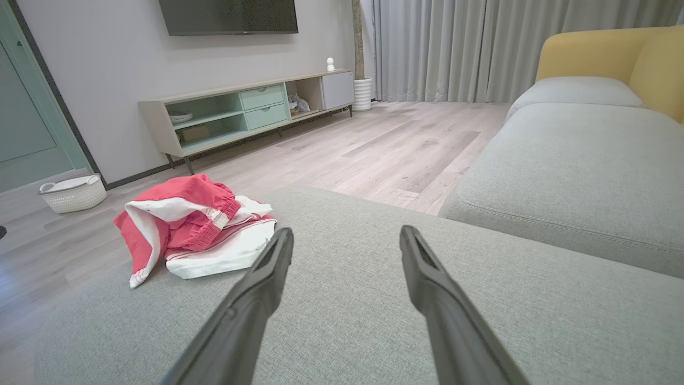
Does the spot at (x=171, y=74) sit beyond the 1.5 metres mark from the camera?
yes
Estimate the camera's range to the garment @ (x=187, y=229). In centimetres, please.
37.6 centimetres
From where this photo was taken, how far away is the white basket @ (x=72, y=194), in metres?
1.498 metres
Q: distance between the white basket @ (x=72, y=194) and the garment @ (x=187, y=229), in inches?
69.9 inches
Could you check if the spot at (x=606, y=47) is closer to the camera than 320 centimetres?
yes
